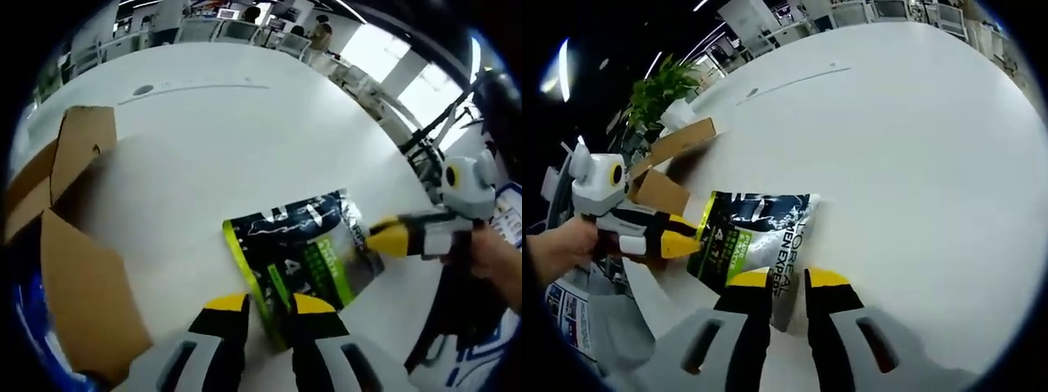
nearer to lens (the shoe box near (663, 192) / the pouch near (752, 237)) ... the pouch
farther item, the surface at (742, 266) vs the green plant near (661, 94) ... the green plant near (661, 94)
camera depth of the surface at (666, 286) ... 20.3 cm
nearer the camera, the surface at (903, 239) or the surface at (672, 230) ... the surface at (903, 239)
the surface at (669, 196) camera distance ... 23.8 cm
depth at the surface at (882, 147) ... 14.3 cm
straight-line distance the pouch near (752, 237) to the shoe box near (663, 192) ... 18.9 cm
the surface at (726, 113)–the green plant near (661, 94) distance ... 39.5 cm
